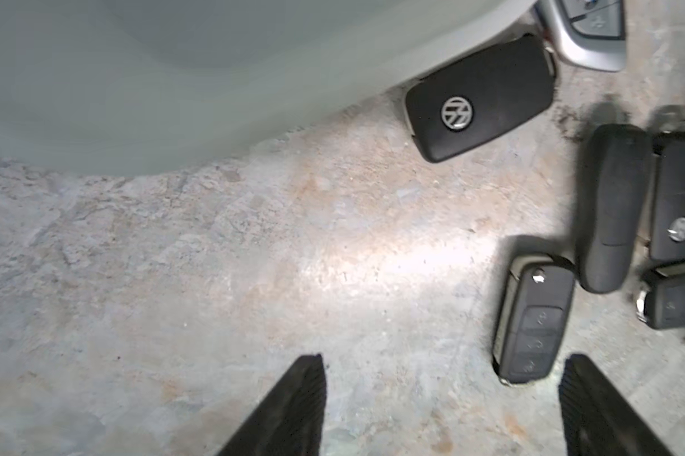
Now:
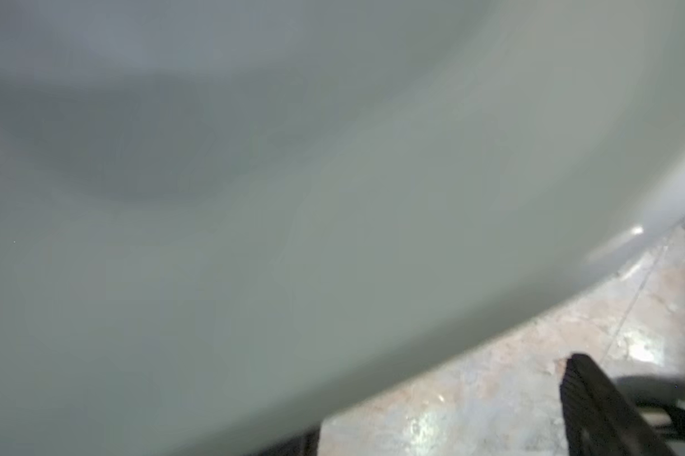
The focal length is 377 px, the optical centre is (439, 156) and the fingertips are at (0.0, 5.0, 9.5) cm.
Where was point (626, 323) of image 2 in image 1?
[522, 192]
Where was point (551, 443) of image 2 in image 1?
[473, 291]
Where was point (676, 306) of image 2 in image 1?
[551, 181]
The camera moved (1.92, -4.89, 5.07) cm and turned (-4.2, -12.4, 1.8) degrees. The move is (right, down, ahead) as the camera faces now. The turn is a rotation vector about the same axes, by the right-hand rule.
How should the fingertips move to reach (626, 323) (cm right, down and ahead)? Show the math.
Same point in image 1: (522, 192)
Lens distortion: small
With the camera's turn undone = (522, 192) rotated by (4.2, 12.4, -1.8) degrees = (614, 162)
Parallax in y = 162 - 323 = -161 px
Pixels from centre = 162 - 156 = 6 px
Depth = (focal length × move down - pixels from centre × move ahead) / parallax = (377 × (-4.89) - 6 × 5.07) / (-161) = (-1843.53 - 30.42) / (-161) = -1873.95 / (-161) = 11.6 cm
Right of the camera ≈ 5.8 cm
Down from the camera ≈ 4.8 cm
From the fingertips = (right, down, depth) - fingertips = (5.8, 4.8, 11.6) - (0.0, 5.0, 9.5) = (5.8, -0.2, 2.1) cm
Is that point where the fingertips would close? no
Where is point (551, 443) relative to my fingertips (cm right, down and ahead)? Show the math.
Same point in image 1: (473, 291)
Lens distortion: small
With the camera's turn undone = (473, 291) rotated by (4.2, 12.4, -1.8) degrees = (560, 263)
Parallax in y = 263 - 443 = -180 px
Pixels from centre = 263 - 156 = 107 px
Depth = (focal length × move down - pixels from centre × move ahead) / parallax = (377 × (-4.89) - 107 × 5.07) / (-180) = (-1843.53 - 542.49) / (-180) = -2386.02 / (-180) = 13.3 cm
Right of the camera ≈ 3.9 cm
Down from the camera ≈ 9.5 cm
From the fingertips = (right, down, depth) - fingertips = (3.9, 9.5, 13.3) - (0.0, 5.0, 9.5) = (3.9, 4.5, 3.8) cm
Is that point where the fingertips would close? no
